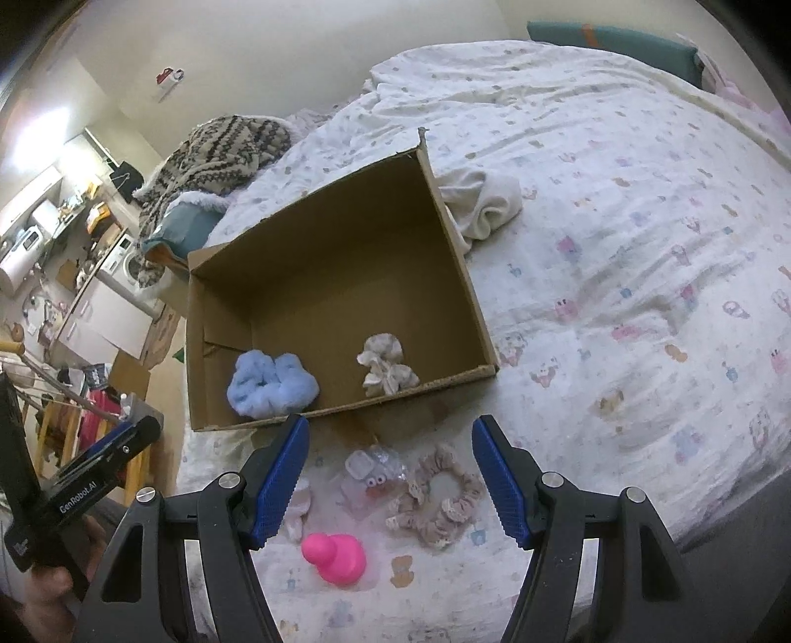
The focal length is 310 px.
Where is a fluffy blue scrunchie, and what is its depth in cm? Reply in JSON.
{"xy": [272, 383], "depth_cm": 28.0}
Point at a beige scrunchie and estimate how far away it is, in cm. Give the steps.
Location: (386, 369)
Edges: (374, 335), (395, 394)
Size in the image = sqrt((395 - 374)^2 + (394 - 335)^2) = 63 px
Physical size ≈ 5.6 cm
Distance = focal length * physical size / size in the image = 310 * 5.6 / 63 = 27.6 cm
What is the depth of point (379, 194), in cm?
25.6
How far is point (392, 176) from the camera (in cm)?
23.5
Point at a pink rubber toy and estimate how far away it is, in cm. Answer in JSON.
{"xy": [336, 556], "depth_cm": 18.9}
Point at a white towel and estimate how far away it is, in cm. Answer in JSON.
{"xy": [482, 205], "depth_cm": 29.0}
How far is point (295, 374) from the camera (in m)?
0.301
